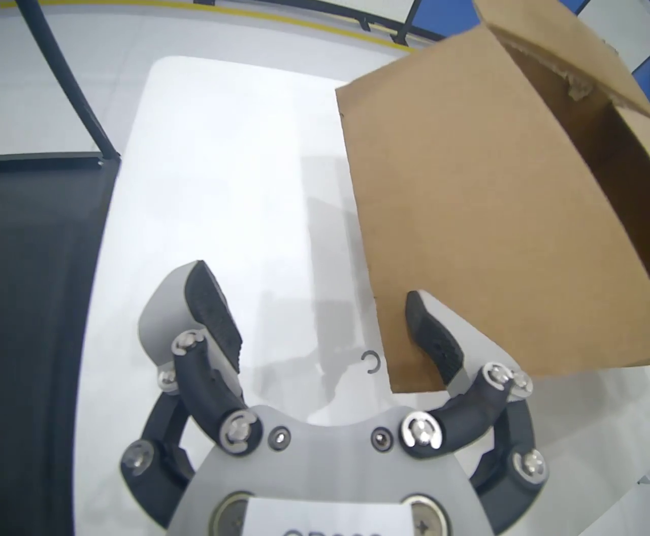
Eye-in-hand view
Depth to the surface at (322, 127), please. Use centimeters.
30.4 cm
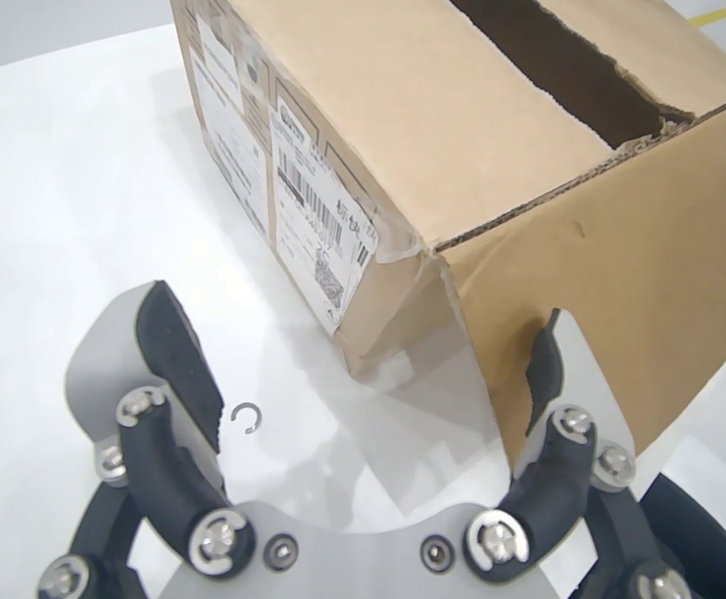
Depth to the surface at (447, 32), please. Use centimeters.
16.0 cm
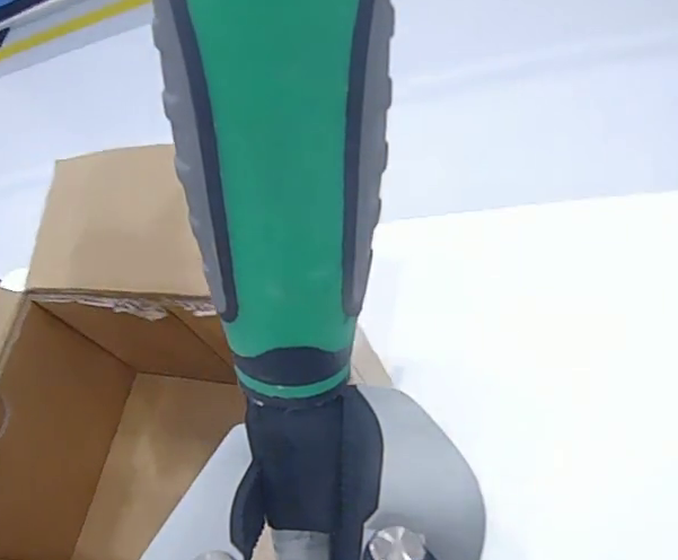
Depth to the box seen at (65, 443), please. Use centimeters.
47.7 cm
